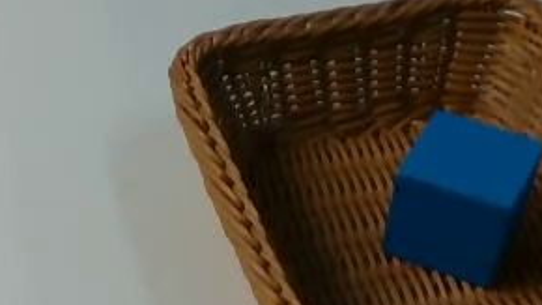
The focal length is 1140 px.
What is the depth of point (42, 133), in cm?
62.7
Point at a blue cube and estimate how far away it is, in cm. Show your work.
Pixel: (464, 182)
Edges: (434, 268), (484, 123)
Apparent size = √((484 - 434)² + (268 - 123)²) = 153 px
Physical size ≈ 6.9 cm
Distance = focal length × physical size / apparent size = 1140 × 6.9 / 153 = 51.4 cm
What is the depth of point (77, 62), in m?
0.67
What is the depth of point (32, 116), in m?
0.64
